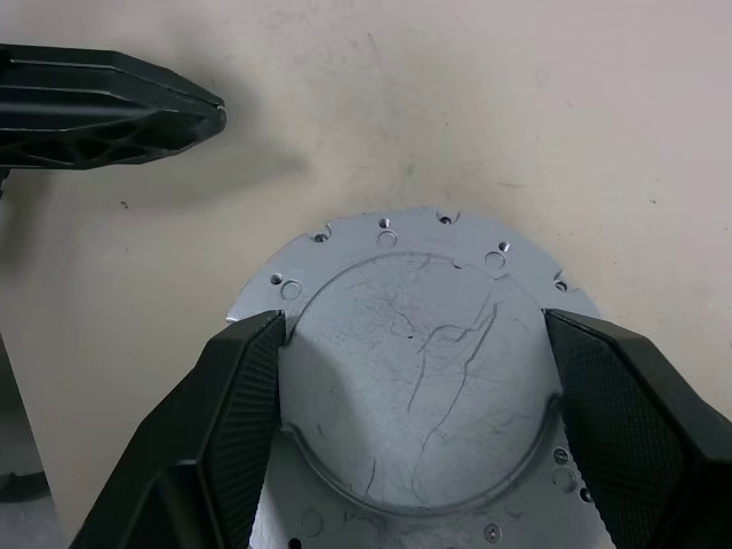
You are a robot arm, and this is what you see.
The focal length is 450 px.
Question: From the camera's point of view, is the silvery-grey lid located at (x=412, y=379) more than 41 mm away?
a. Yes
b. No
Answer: a

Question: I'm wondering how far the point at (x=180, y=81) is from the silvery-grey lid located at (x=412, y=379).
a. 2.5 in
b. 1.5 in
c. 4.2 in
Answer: c

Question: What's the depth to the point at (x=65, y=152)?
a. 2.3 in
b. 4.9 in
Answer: b

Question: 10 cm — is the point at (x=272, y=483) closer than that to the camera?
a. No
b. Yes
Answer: b

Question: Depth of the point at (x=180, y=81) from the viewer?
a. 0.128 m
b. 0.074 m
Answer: a

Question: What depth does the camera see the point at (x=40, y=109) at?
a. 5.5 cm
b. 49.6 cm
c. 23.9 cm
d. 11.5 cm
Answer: d

